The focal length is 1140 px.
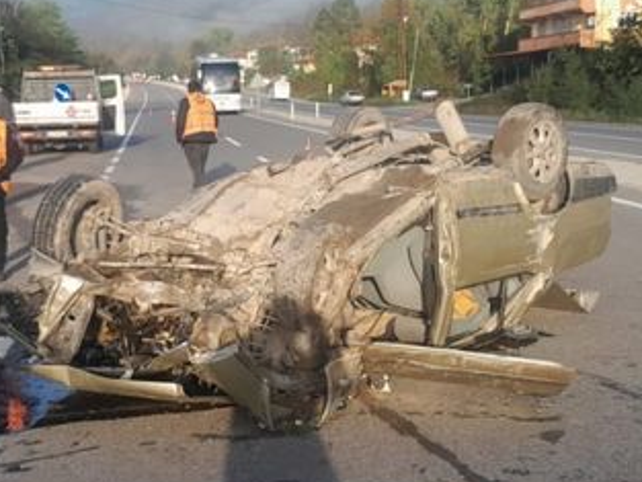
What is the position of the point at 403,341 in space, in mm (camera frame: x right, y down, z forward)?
(438, 538, 6127)

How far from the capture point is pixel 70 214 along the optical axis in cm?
706

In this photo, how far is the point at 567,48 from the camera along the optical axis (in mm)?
71072

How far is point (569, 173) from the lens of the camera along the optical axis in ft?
24.9

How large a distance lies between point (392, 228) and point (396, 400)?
3.24 feet

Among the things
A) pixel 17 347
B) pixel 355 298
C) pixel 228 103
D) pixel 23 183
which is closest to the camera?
pixel 355 298

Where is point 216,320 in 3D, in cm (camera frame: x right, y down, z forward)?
(-50, 38, 547)

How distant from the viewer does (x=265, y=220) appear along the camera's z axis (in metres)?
6.64

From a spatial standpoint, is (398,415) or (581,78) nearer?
(398,415)

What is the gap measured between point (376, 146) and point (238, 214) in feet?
3.62

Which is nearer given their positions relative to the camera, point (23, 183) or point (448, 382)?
point (448, 382)

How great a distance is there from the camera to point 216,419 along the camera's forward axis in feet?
19.1

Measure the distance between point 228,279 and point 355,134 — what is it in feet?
7.51

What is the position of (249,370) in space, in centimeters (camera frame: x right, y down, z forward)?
(-33, 59, 524)

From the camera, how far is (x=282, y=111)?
60922mm

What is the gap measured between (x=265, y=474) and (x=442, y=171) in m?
2.39

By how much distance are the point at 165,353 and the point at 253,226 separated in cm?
131

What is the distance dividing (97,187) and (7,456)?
7.85 feet

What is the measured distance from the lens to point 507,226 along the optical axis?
6.79 m

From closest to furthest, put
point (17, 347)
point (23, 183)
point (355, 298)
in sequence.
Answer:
point (355, 298) < point (17, 347) < point (23, 183)

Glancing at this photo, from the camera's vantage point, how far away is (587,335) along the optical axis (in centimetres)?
781

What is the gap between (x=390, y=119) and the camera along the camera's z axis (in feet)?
29.8

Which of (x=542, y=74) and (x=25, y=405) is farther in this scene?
(x=542, y=74)
